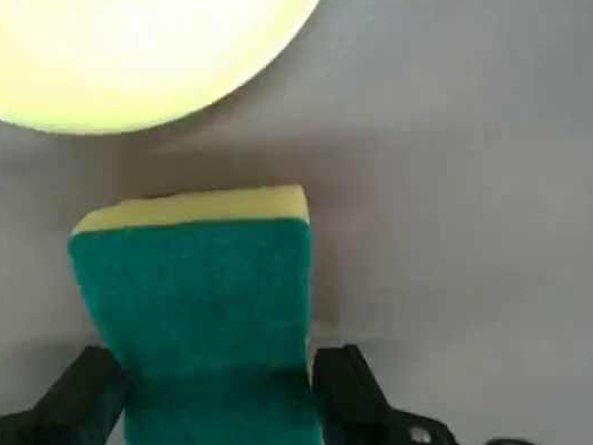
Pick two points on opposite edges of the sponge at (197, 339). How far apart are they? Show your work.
True span ≈ 5.6 cm
Edge pixels: (110, 347), (306, 331)
Span in the image = √((306 - 110)² + (347 - 331)²) = 197 px
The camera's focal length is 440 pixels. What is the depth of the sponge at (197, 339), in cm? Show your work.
Depth = focal length × true span / span in the image = 440 × 5.6 / 197 = 12.5 cm
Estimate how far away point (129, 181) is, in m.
0.146
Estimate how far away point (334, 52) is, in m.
0.137
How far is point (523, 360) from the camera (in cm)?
17.0
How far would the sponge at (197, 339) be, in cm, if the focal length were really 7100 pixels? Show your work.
Depth = focal length × true span / span in the image = 7100 × 5.6 / 197 = 201.8 cm
